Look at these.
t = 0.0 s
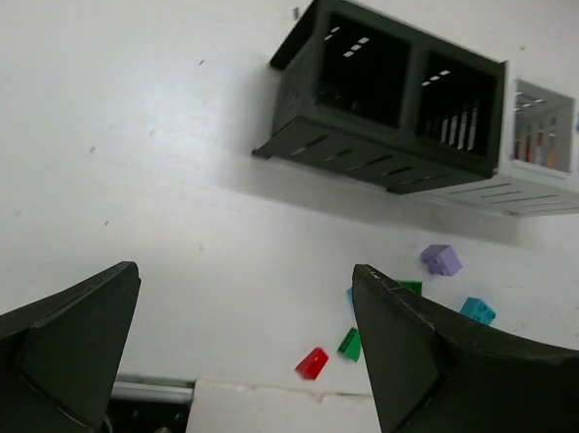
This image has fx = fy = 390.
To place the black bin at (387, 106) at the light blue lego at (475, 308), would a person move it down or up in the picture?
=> down
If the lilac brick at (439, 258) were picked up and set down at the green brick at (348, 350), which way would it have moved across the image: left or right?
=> left
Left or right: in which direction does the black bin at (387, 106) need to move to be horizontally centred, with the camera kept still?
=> left
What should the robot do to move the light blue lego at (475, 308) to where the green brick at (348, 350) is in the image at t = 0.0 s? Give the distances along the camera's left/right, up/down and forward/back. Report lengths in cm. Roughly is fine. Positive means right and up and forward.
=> [-17, -4, -4]
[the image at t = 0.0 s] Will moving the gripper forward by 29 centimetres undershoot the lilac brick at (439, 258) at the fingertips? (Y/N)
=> N.
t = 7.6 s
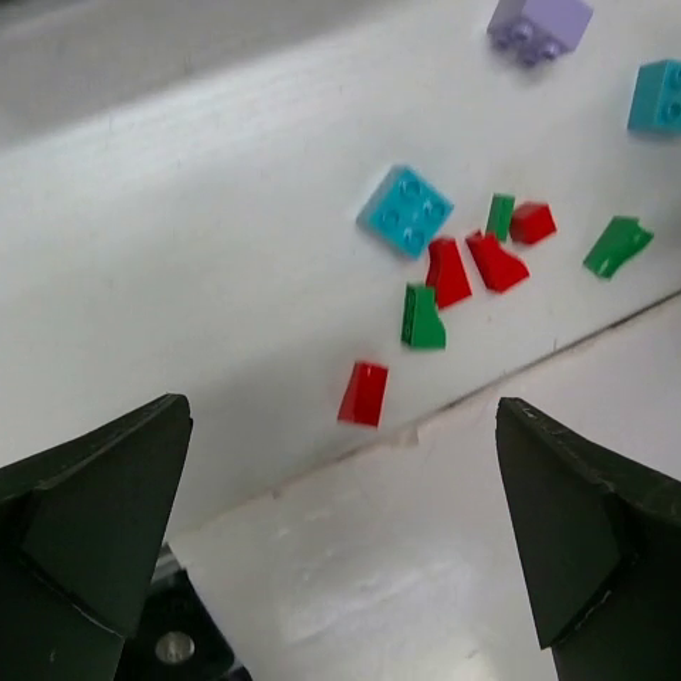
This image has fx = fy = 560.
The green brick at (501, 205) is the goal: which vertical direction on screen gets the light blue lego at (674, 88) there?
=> down
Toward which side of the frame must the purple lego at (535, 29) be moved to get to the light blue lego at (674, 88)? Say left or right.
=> right
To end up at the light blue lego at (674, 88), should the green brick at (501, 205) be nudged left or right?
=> right
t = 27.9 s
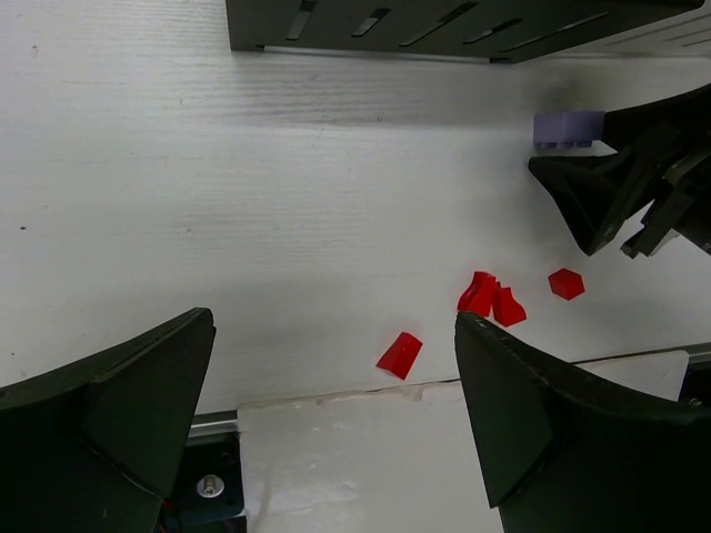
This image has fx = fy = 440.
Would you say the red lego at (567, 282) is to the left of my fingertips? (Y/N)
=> N.
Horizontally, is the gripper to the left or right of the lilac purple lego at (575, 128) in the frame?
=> left
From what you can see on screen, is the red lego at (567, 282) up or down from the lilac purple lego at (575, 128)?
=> down
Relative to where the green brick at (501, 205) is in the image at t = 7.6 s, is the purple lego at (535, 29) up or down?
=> up
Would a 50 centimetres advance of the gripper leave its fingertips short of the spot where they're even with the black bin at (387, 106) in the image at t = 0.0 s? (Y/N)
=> N.
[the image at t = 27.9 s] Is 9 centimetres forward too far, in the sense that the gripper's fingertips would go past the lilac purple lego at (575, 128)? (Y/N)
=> N.
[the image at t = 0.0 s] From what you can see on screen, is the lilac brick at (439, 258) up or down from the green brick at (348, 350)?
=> up
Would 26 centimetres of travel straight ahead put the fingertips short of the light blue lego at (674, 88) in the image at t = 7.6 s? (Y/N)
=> N.
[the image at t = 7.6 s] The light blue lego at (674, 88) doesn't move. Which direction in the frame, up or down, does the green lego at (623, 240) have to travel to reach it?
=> up
